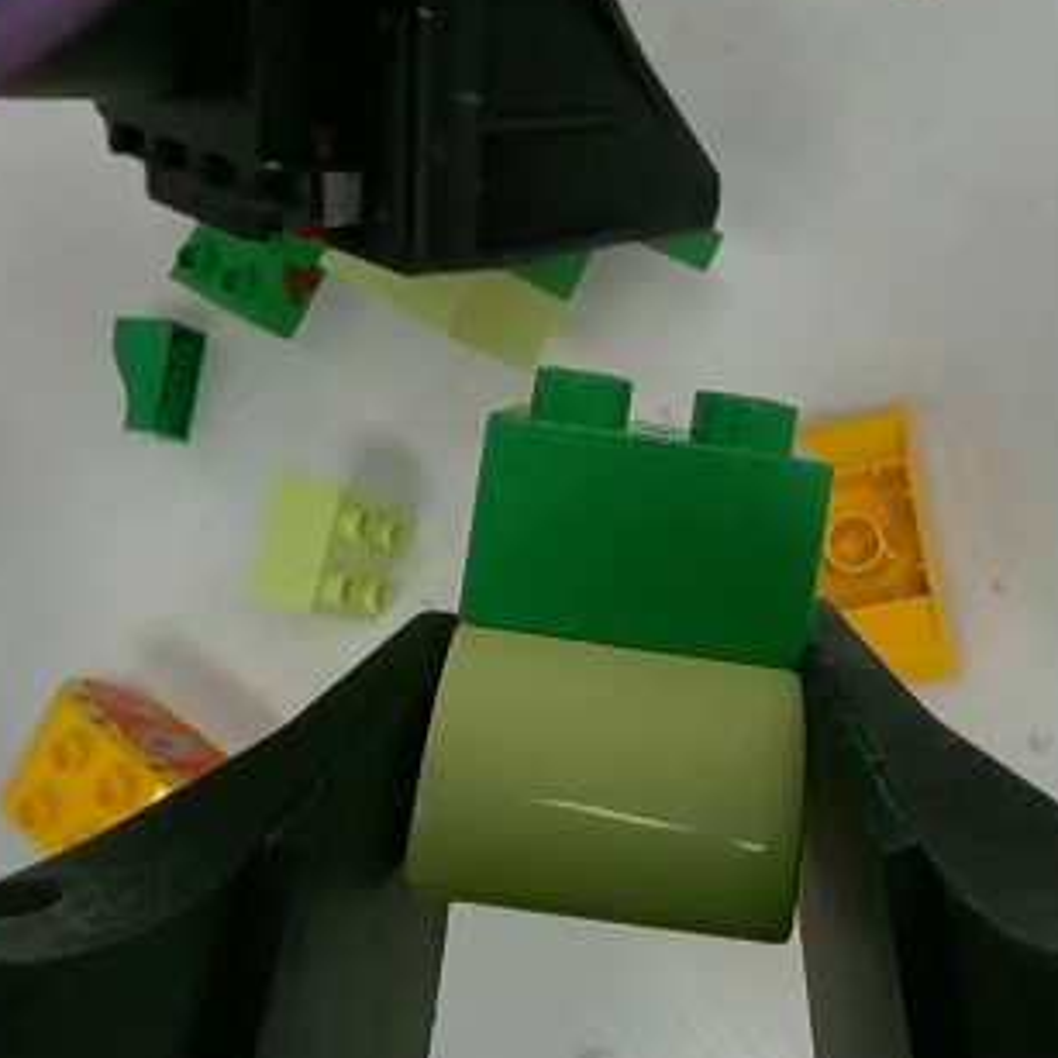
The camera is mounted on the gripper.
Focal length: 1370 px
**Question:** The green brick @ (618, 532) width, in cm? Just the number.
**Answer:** 2.0

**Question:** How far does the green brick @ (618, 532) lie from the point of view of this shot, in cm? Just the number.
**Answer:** 12.6

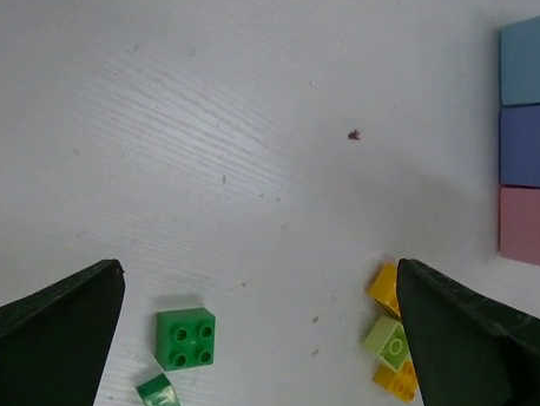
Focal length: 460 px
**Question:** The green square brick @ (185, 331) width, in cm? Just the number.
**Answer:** 3.4

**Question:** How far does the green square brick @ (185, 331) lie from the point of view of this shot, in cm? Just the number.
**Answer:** 27.3

